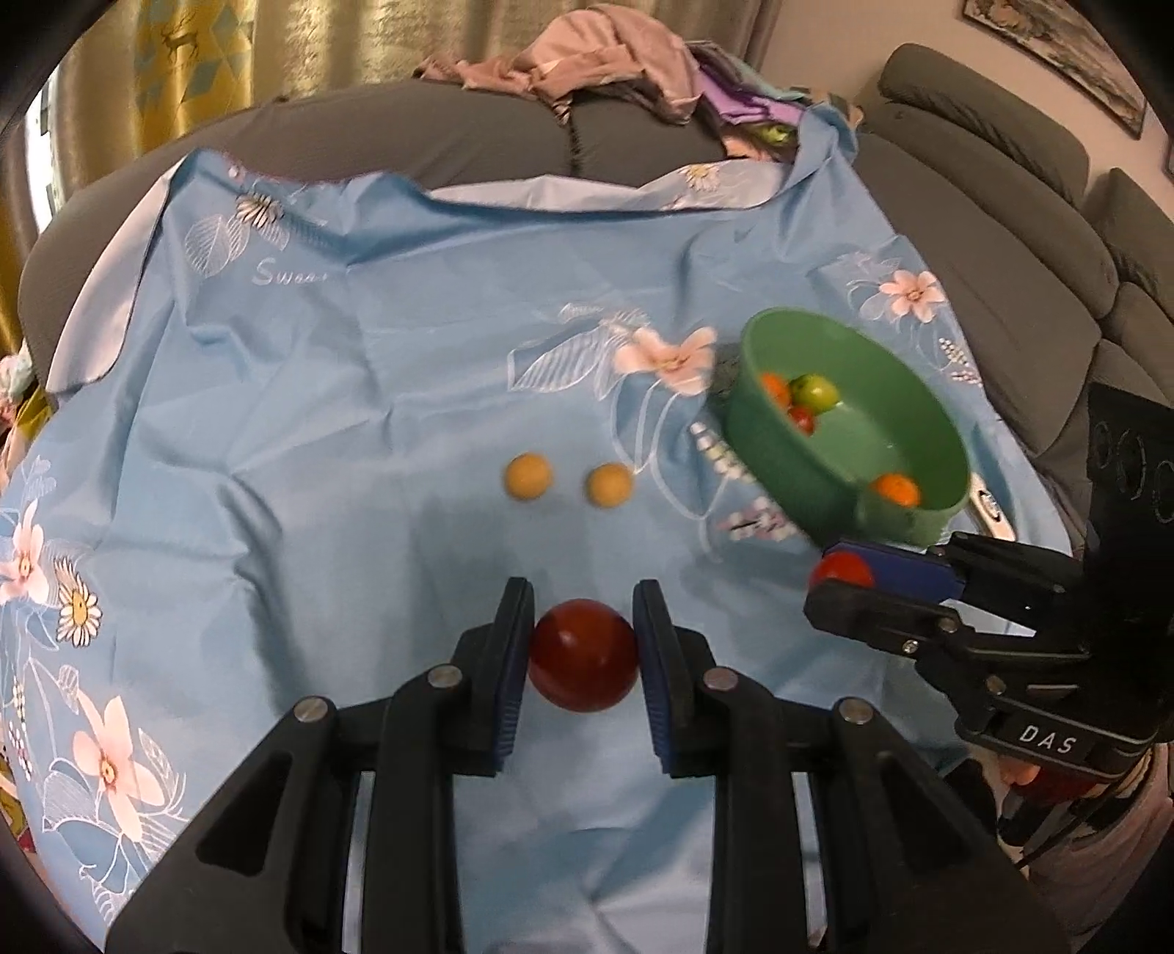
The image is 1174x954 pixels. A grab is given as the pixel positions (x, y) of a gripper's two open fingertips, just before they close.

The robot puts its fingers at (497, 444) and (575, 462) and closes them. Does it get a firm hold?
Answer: No

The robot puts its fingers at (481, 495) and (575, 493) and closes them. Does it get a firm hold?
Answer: Yes

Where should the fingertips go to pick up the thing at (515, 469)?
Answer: [[490, 467], [572, 484]]

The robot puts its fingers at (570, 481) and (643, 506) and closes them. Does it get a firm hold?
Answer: Yes

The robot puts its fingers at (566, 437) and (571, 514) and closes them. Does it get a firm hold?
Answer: No

